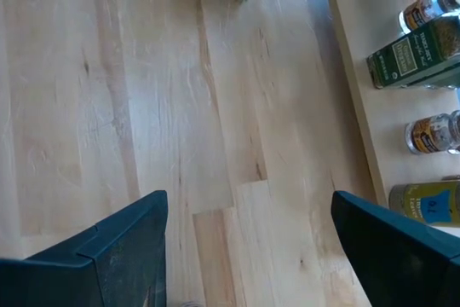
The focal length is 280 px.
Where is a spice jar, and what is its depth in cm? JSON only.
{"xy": [442, 132], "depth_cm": 29.3}
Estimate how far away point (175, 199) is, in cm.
24.8
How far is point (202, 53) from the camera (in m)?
0.286
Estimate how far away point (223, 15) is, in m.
0.306
